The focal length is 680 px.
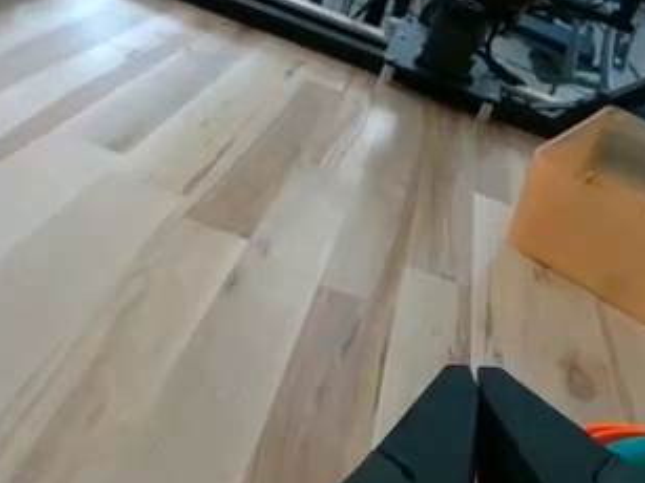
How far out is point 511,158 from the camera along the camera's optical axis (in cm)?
61.7

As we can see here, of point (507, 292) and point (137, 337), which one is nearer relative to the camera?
point (137, 337)

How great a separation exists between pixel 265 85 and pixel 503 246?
0.816ft

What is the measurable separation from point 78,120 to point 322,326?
20.3 centimetres

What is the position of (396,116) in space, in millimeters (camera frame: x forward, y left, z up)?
(616, -68, 112)

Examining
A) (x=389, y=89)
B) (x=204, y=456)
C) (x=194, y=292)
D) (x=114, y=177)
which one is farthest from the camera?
(x=389, y=89)

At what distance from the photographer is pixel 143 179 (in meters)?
0.39

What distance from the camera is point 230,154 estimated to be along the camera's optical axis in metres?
0.45

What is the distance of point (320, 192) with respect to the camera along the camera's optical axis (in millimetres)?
451

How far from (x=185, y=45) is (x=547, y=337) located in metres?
0.40

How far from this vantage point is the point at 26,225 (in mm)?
335

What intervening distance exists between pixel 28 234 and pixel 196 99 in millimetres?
213

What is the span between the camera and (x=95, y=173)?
38.5 centimetres

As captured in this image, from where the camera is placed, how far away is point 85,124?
0.42 m

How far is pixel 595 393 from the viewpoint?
0.34m

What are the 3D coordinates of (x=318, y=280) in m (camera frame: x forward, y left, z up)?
(0.358, 0.001, -0.021)

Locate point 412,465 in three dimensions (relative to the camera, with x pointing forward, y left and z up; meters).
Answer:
(0.070, -0.010, -0.023)

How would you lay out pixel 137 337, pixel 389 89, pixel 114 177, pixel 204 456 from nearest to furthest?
pixel 204 456, pixel 137 337, pixel 114 177, pixel 389 89

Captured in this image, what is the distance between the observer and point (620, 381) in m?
0.36

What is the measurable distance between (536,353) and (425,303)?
0.07 m

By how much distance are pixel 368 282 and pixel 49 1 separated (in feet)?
1.30

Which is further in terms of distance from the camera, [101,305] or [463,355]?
[463,355]
